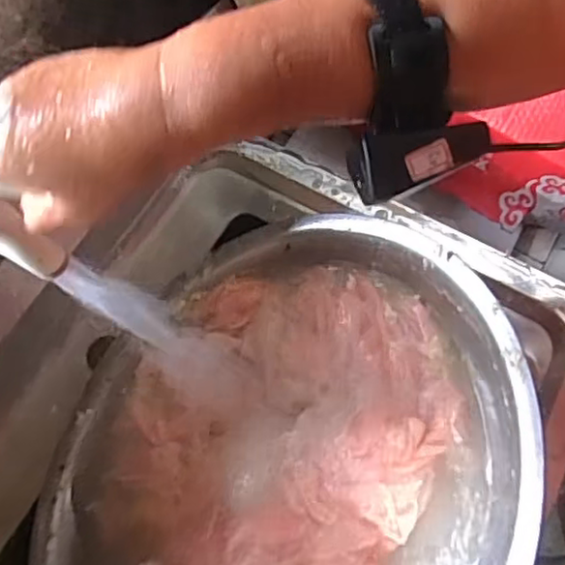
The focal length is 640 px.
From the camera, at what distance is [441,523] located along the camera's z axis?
0.556m

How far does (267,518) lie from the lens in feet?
1.922

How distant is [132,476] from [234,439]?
0.087 metres

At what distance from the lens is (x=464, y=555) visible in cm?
53.5

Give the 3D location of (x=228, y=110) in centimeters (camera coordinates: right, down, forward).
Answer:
(-2.2, -7.5, 27.9)

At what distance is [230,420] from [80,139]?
0.375 m

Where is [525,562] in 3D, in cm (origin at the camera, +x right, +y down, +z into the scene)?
(15.6, 17.0, 42.3)

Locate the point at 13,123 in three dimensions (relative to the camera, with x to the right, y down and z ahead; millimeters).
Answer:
(-112, -72, 296)

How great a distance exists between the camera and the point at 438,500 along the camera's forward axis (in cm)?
56.3

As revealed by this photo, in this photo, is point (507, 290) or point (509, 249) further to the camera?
point (509, 249)

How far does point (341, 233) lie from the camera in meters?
0.597

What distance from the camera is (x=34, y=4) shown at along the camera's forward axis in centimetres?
49.3

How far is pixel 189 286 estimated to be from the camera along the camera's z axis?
64.3cm

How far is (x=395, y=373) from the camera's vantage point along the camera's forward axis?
59.1 cm

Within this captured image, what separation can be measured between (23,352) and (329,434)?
293 mm

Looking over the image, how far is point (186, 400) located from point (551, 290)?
13.49 inches

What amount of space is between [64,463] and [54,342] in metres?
0.109

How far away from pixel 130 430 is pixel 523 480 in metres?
0.341

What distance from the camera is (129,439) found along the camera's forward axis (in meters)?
0.629
